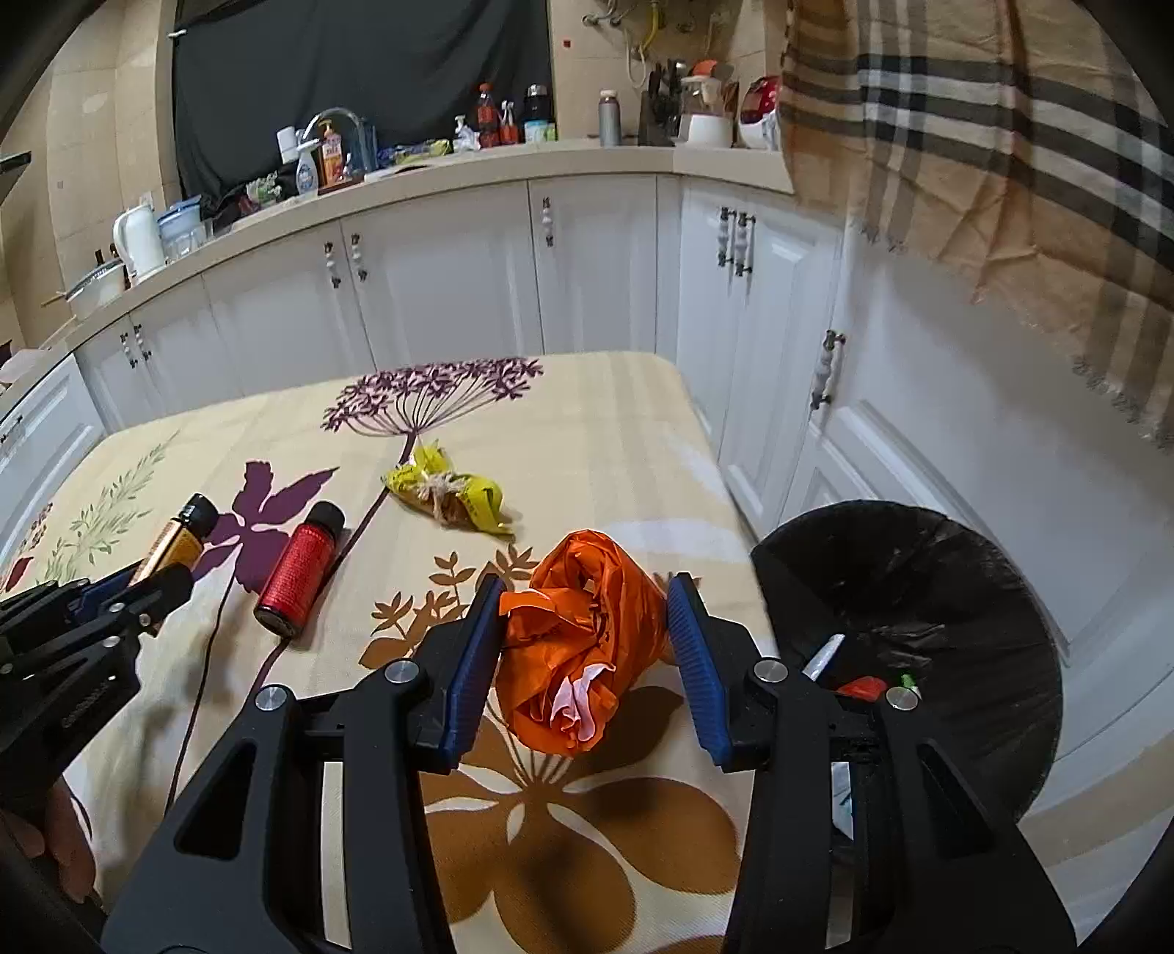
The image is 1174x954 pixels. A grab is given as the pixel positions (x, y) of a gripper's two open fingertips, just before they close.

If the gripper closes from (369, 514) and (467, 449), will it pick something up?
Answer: Yes

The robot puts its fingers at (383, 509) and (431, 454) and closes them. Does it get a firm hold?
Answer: Yes

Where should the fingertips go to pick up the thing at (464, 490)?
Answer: [[400, 525], [475, 470]]

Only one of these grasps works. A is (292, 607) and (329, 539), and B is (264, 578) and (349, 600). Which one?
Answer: B

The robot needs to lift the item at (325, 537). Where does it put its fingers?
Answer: [[261, 647], [359, 508]]

